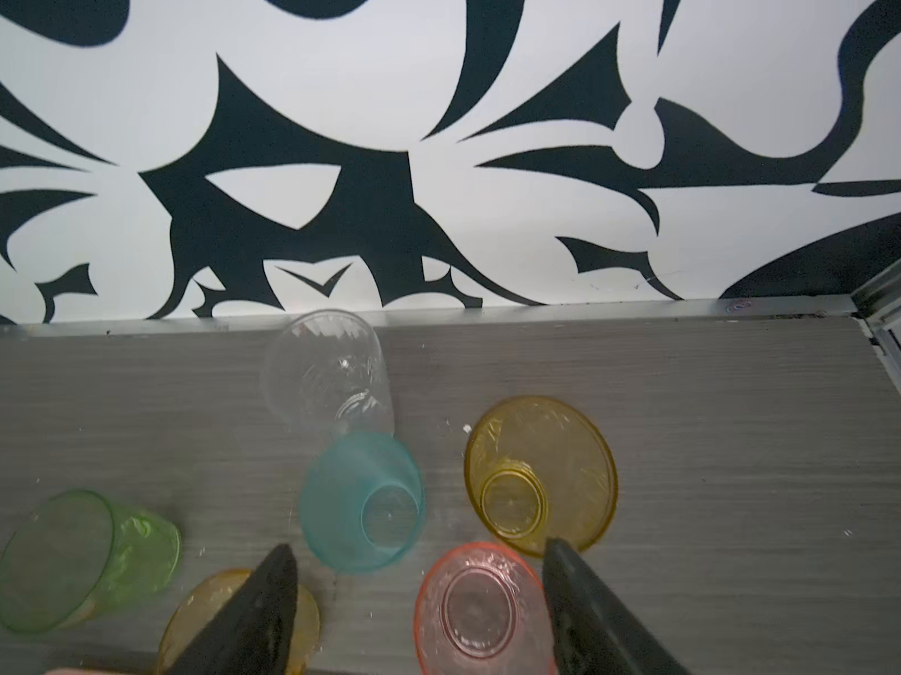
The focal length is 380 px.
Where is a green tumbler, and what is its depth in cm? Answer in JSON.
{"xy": [112, 563], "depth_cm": 26.3}
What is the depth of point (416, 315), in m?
0.450
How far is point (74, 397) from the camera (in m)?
0.427
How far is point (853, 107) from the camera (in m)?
0.264
